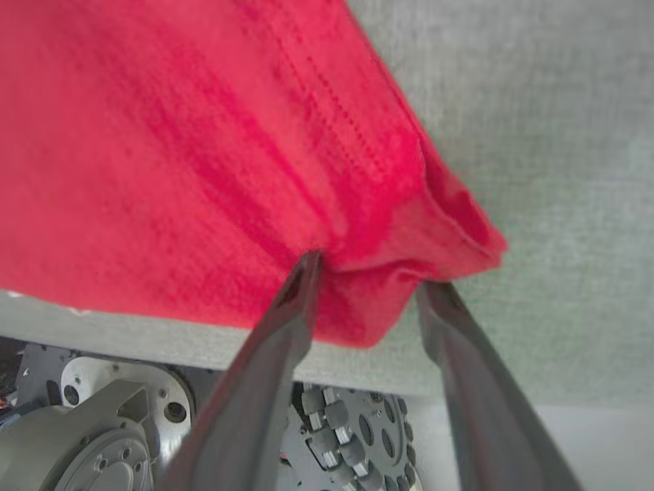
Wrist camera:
Depth to the surface at 196,254, please. 12.0 cm.
Depth to the surface at 56,35, please. 9.9 cm.
Depth to the surface at 651,31, please. 6.7 cm.
Depth to the surface at 141,164, please. 11.2 cm.
Depth to the surface at 524,35, please. 7.4 cm.
Depth to the surface at 479,18, please. 7.5 cm.
